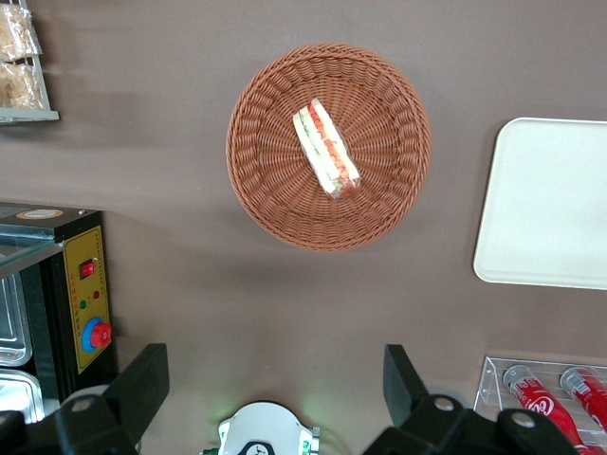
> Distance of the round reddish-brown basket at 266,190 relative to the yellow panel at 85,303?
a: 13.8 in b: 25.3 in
a
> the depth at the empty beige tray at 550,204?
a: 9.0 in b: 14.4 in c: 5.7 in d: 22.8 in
d
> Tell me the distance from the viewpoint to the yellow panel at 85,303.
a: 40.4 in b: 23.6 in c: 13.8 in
b
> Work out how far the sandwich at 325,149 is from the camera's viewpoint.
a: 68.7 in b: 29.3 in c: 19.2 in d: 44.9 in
c
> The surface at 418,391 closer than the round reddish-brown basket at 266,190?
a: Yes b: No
a
